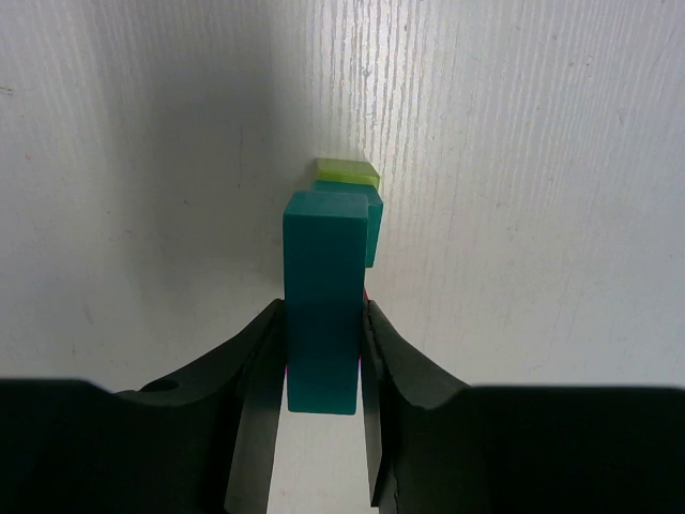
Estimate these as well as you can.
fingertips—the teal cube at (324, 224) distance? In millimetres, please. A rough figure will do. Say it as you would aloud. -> Thirty-nine millimetres.
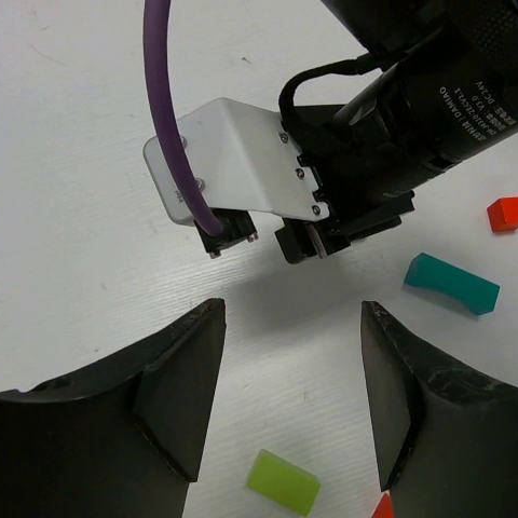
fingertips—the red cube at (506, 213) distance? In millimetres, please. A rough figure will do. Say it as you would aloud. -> Three hundred nine millimetres.
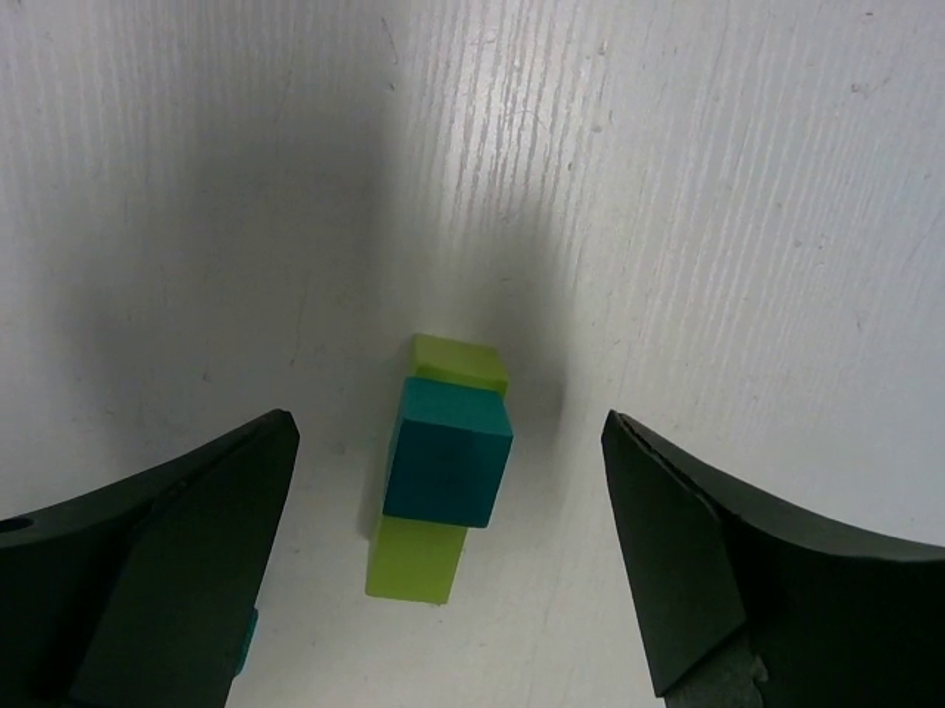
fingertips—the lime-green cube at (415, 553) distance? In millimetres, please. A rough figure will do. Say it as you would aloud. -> Forty-three millimetres.
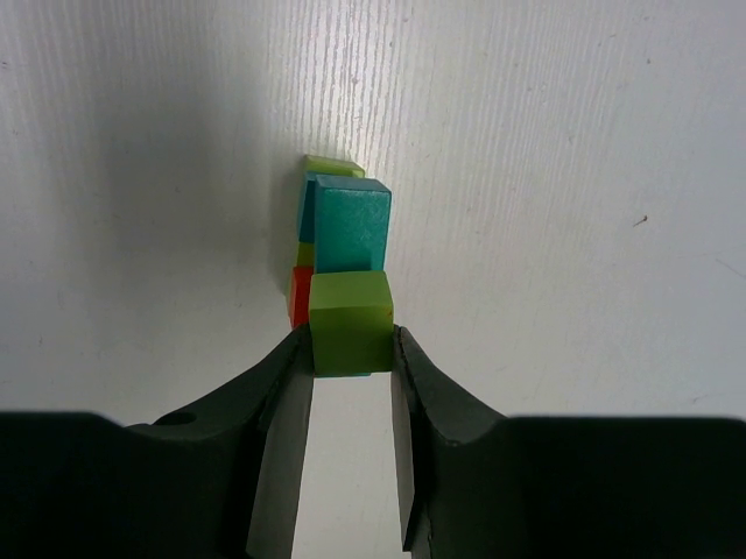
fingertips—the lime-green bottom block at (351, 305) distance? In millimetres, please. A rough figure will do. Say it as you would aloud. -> Eighteen millimetres.
